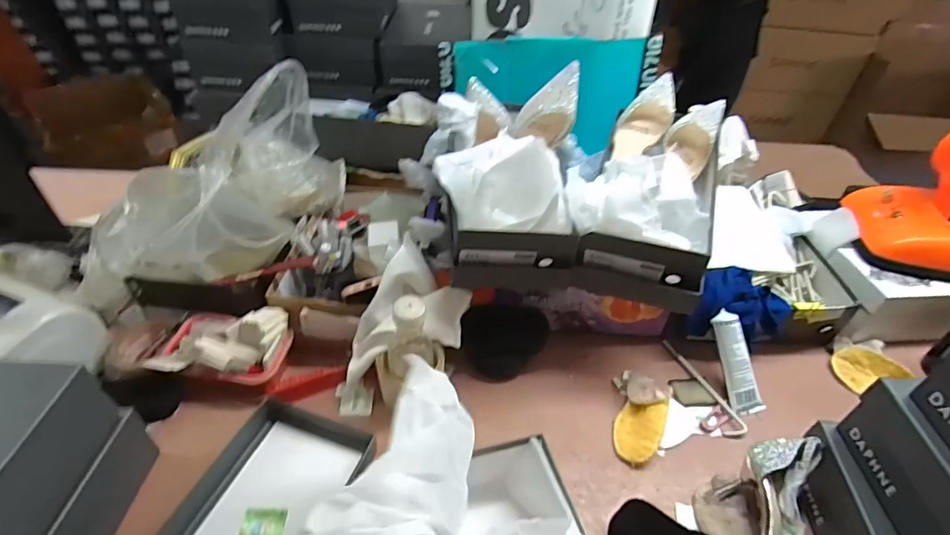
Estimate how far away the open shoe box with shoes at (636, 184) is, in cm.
67.7
